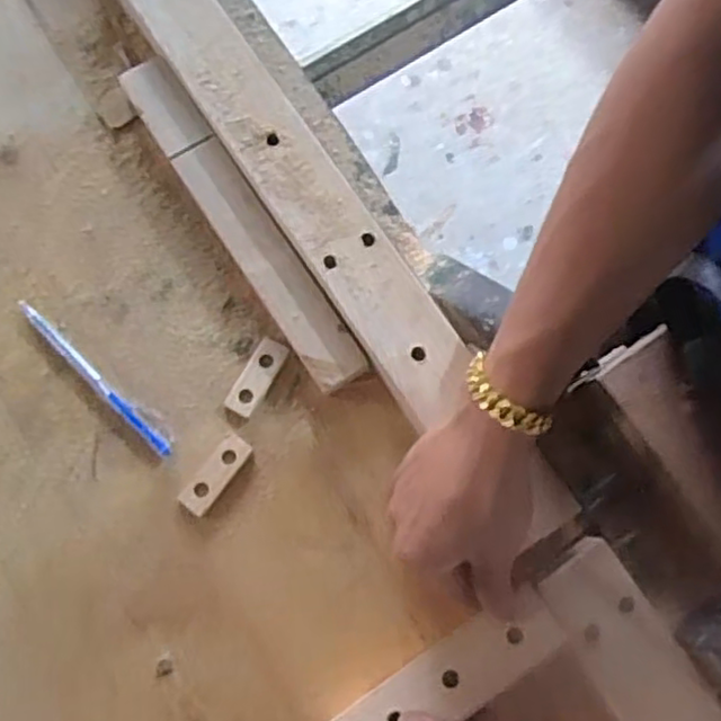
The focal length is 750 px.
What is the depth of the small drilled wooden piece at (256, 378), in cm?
47.3
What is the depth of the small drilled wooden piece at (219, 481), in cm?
45.8
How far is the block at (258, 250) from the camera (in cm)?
48.0
